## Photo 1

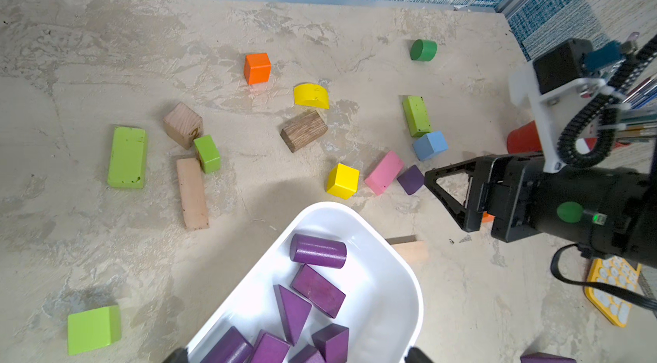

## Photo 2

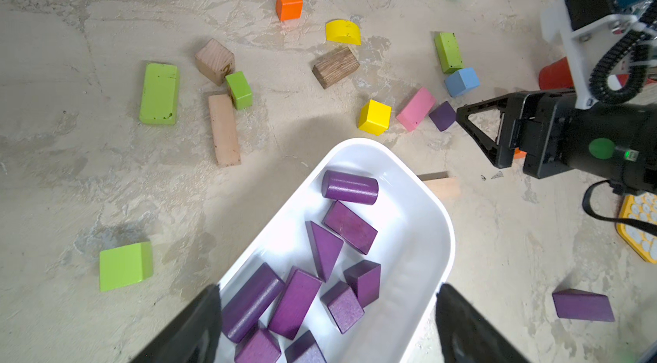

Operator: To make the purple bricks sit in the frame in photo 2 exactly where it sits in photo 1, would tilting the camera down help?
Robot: no
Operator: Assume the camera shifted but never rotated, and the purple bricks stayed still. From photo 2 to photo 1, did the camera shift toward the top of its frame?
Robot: yes
